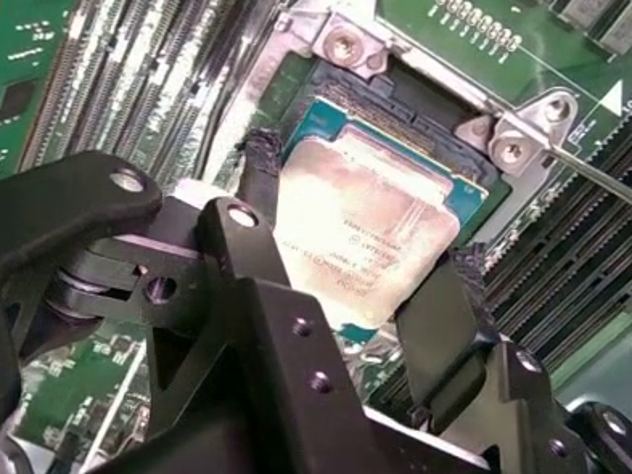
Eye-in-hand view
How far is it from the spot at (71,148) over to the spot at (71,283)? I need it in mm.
Estimated: 72 millimeters.
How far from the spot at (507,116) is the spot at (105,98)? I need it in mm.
Close to 94 millimeters.
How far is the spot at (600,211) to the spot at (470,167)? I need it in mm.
Straight line: 38 millimeters.
